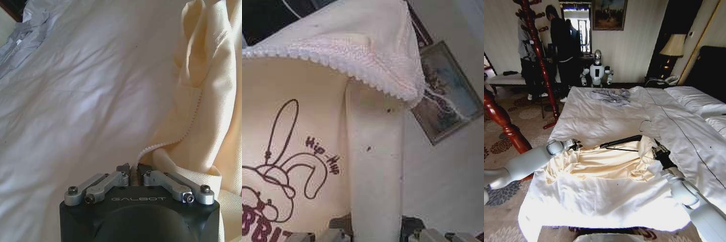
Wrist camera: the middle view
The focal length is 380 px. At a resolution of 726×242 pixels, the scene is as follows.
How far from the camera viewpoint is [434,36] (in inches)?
143.26

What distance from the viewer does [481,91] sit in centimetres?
362.2

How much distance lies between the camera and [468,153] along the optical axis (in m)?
3.597

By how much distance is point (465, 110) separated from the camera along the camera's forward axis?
3.607 meters

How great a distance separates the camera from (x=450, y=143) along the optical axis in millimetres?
3601

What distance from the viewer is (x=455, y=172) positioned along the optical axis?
3.589m

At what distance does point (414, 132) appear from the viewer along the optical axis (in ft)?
11.829

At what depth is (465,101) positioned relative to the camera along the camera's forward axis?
11.845 ft

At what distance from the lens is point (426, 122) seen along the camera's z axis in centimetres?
360.3
